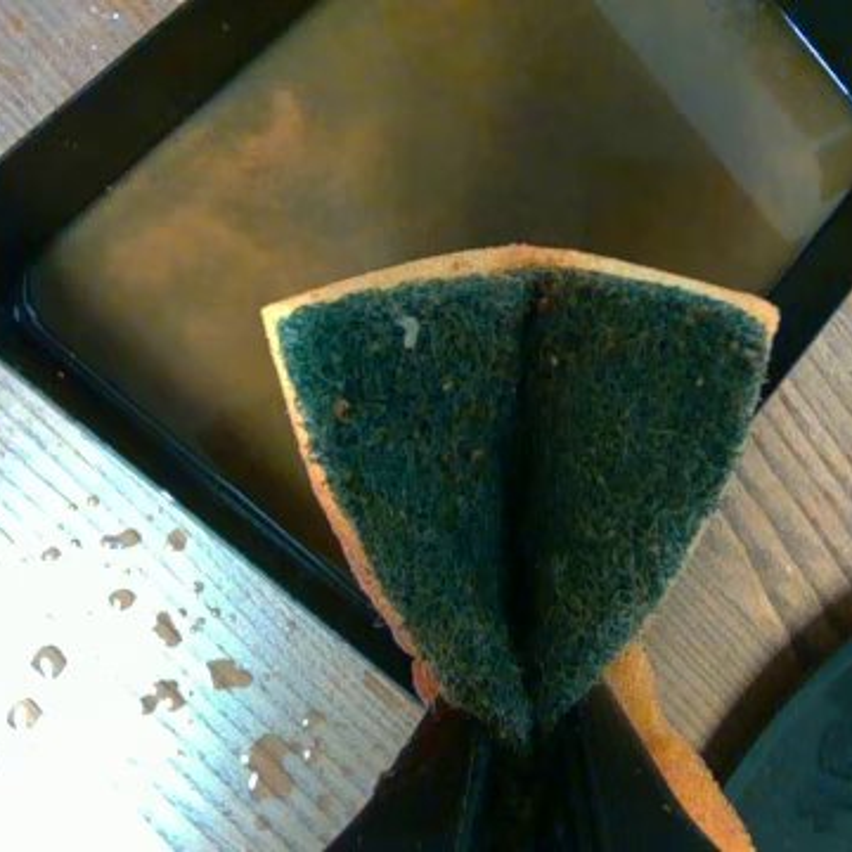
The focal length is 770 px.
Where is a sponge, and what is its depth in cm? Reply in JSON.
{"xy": [524, 379], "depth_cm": 8.1}
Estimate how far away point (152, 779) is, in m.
0.22
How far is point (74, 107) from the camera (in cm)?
17.8
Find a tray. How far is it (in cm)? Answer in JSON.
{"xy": [20, 204], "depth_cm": 18.6}
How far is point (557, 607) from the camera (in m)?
0.08
